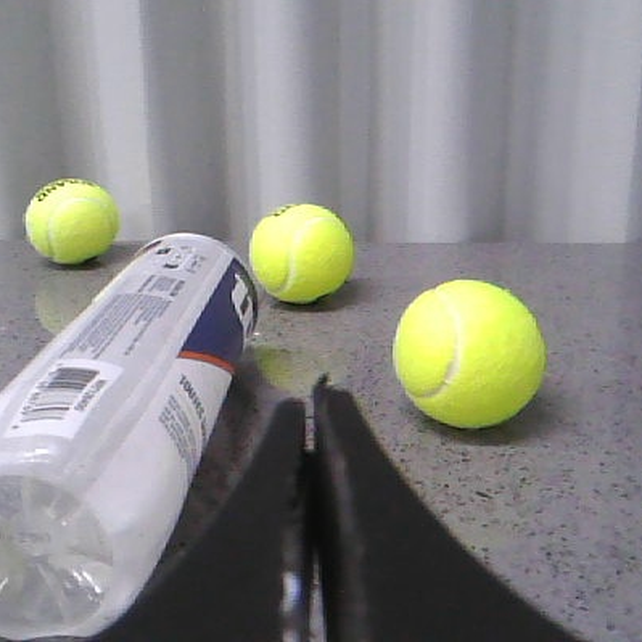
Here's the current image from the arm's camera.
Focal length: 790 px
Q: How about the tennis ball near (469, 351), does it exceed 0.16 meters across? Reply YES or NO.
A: NO.
